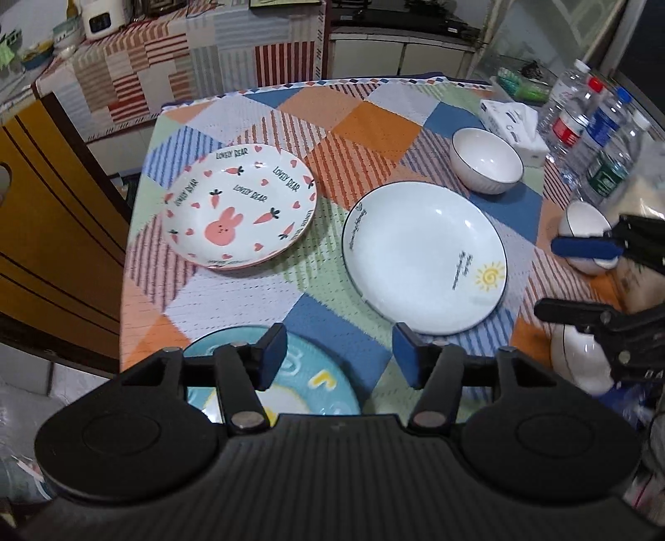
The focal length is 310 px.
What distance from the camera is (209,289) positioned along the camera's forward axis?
13.07 inches

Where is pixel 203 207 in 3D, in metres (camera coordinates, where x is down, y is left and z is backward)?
(-0.067, 0.174, -0.379)

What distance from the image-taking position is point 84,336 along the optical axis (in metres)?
0.394

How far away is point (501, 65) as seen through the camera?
504mm

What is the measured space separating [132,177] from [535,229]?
5.703 feet

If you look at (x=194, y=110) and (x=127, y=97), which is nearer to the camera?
(x=194, y=110)

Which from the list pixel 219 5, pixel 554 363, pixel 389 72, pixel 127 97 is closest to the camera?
pixel 554 363

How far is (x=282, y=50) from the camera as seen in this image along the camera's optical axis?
3.455 feet

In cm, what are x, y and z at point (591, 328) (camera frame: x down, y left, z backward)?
(4.0, -14.7, -13.0)

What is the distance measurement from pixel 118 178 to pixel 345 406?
5.539ft

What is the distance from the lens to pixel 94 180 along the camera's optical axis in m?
0.456

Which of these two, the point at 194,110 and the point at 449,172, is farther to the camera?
the point at 194,110

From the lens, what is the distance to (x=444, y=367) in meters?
0.081

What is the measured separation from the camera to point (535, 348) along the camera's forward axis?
31.4 centimetres

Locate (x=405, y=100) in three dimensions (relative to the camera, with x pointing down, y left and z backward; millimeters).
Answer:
(-305, -134, -541)

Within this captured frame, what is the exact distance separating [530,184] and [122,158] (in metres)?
1.667

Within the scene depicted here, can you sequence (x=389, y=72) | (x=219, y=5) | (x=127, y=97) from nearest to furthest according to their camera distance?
(x=219, y=5)
(x=127, y=97)
(x=389, y=72)

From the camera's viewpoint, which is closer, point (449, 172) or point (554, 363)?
point (554, 363)

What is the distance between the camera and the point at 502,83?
1.701 feet

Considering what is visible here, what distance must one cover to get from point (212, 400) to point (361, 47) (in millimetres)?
1362

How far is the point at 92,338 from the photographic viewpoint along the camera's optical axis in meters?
0.415

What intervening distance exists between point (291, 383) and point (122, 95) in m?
1.385

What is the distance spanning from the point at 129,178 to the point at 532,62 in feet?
5.842
